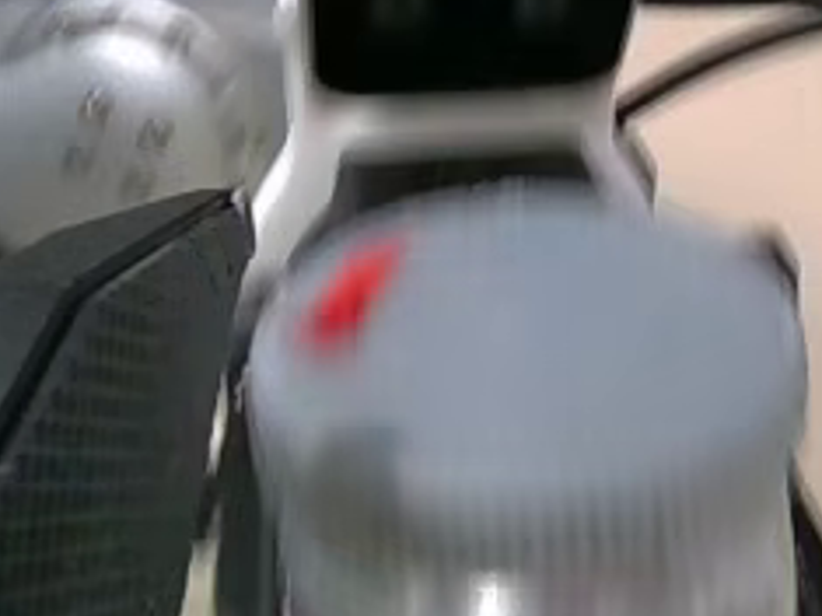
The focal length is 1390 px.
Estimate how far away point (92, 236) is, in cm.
8.6
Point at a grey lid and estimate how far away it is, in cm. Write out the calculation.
Location: (561, 365)
Edges: (251, 394), (800, 335)
Size in the image = sqrt((800 - 251)^2 + (394 - 335)^2) = 552 px
Real size ≈ 4.5 cm
Depth = focal length * real size / size in the image = 1390 * 4.5 / 552 = 11.3 cm
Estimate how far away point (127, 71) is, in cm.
25.9
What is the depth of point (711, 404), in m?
0.106
